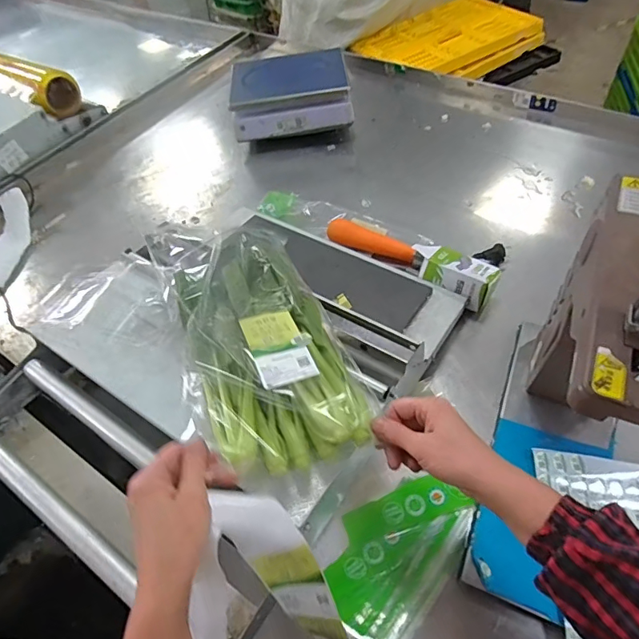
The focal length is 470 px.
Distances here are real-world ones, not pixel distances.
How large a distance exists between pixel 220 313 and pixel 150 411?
0.457 ft

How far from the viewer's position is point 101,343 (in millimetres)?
606

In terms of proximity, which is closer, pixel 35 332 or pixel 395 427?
pixel 395 427

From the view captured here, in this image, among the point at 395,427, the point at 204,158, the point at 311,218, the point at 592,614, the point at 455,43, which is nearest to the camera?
the point at 592,614

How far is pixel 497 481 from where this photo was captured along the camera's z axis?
0.378 metres

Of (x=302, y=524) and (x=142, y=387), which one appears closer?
(x=302, y=524)

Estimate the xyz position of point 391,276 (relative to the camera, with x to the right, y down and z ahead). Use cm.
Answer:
(11.3, -6.7, 74.3)

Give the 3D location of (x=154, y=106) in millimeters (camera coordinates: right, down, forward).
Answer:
(-428, -553, 1223)

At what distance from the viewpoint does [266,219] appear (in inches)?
33.19

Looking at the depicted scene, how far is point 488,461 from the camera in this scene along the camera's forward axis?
0.393 m

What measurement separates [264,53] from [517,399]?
1.200 metres

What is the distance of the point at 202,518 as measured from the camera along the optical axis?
37.6 cm

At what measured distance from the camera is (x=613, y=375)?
0.361 metres

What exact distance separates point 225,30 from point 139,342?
119.1 centimetres

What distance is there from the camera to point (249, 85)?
3.459 feet

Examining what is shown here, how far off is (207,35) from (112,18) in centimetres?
48.7

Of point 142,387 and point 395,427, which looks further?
point 142,387

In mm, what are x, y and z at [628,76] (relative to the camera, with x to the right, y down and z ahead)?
(1179, -926, 1798)

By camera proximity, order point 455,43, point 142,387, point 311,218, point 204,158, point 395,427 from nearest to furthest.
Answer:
point 395,427 < point 142,387 < point 311,218 < point 204,158 < point 455,43

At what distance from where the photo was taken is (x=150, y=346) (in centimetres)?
61.2

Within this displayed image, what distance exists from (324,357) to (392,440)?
13.5 cm

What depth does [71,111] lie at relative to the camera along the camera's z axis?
112.2 centimetres

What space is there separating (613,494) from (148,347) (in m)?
0.589
